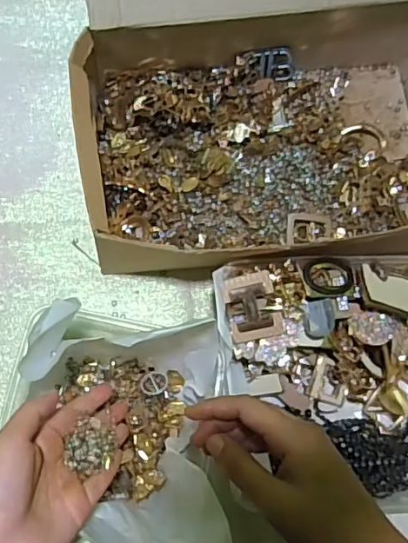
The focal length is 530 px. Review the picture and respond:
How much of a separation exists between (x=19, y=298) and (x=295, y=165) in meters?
0.29

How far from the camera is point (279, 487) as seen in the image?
0.985 feet

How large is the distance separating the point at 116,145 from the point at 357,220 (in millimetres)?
239

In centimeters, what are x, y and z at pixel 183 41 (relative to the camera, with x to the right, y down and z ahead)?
(-2.3, -20.7, 48.7)

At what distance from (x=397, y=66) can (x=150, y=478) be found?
46.8 centimetres

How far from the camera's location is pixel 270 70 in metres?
0.55

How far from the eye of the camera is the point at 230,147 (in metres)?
0.53

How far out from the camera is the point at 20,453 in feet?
0.98

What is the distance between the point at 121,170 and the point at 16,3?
0.23 m

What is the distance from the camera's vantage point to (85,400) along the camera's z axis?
0.37 metres

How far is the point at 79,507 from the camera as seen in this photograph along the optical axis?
335 mm

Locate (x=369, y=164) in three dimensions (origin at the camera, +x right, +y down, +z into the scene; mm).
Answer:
(150, -100, 535)

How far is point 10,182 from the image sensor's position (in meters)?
0.51

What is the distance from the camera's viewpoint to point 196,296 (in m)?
0.50

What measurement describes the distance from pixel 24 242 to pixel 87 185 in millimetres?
125

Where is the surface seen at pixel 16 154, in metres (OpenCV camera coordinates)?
(-0.192, -0.119, 0.519)

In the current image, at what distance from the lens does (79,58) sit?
44.1 centimetres

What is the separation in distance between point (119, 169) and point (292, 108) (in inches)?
7.26
